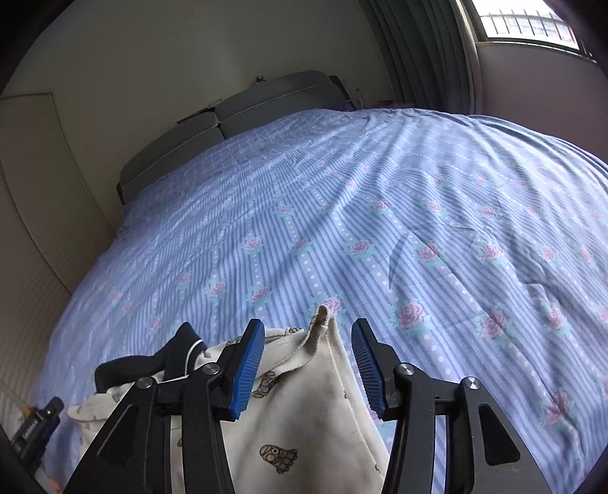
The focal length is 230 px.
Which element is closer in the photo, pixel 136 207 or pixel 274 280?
pixel 274 280

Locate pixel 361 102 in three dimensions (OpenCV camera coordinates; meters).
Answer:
(0.480, -1.426, 1.701)

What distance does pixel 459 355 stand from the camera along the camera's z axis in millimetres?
122

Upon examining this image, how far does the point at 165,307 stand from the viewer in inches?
9.97

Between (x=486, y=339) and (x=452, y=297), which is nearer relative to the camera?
(x=486, y=339)

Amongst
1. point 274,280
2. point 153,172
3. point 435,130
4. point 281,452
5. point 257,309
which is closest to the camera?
point 281,452

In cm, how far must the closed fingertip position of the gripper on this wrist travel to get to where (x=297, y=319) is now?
5.6

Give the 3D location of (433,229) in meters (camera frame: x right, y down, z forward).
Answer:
(0.124, -0.032, 0.207)

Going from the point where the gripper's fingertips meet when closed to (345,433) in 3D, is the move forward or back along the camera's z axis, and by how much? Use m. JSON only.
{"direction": "back", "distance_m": 0.029}

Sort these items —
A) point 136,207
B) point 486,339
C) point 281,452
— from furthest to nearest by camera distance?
1. point 136,207
2. point 486,339
3. point 281,452

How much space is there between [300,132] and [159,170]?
1.048 meters

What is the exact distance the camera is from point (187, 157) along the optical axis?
4.333ft

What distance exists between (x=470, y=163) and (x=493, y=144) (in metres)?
0.138

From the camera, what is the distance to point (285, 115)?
1.332 metres

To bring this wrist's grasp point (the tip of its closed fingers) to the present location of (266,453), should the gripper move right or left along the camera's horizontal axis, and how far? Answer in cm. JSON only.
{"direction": "left", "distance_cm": 2.5}

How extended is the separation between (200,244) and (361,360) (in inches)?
13.03

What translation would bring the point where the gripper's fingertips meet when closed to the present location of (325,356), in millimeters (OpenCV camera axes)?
(9, 18, -3)

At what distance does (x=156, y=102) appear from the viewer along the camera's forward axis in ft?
4.154

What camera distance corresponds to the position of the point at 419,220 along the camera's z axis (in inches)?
8.86

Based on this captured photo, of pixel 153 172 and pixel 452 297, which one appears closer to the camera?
pixel 452 297

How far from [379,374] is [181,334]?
0.167 metres

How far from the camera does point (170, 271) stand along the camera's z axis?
31.8 cm

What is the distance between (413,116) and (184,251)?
2.856 ft

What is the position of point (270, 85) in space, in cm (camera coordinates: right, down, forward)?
(-26.8, -127.4, 132.7)

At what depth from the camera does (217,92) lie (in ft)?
4.594

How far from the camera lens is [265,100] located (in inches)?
52.40

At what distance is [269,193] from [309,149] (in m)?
0.282
